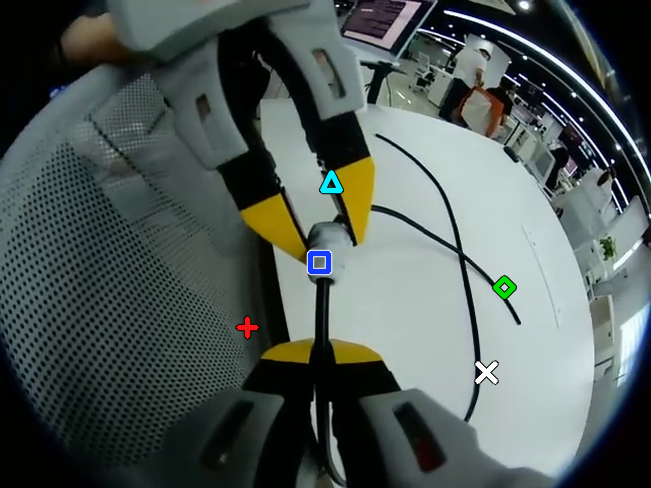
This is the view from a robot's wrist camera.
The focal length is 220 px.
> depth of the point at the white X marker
About 18.9 centimetres
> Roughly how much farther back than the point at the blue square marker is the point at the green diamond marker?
About 16.4 centimetres
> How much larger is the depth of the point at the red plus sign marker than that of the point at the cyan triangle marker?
About 9.4 centimetres
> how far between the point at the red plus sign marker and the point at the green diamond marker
About 38.4 centimetres
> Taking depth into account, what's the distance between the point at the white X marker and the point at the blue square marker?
About 28.6 centimetres
